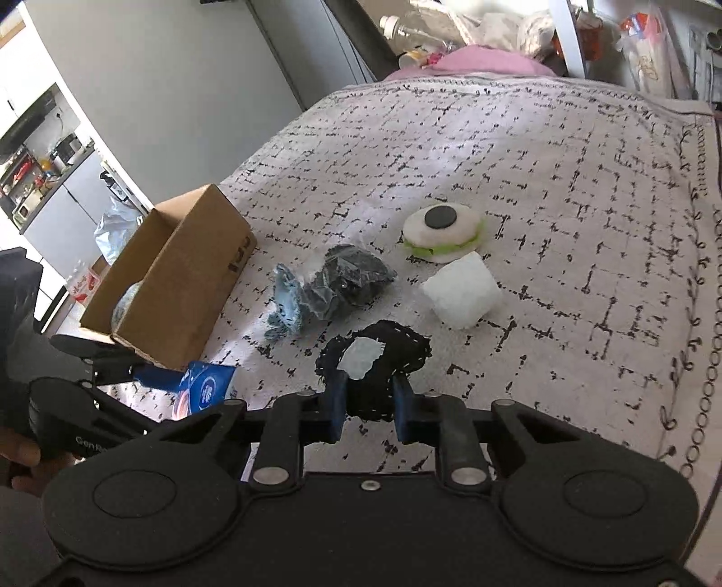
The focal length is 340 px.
Grasp planning: width of the white soft block at (x=462, y=290) in inches? Leave out the unit.
Answer: 1.7
closest to cam between the white soft block at (x=462, y=290) and the cardboard box at (x=189, y=253)?
Answer: white soft block
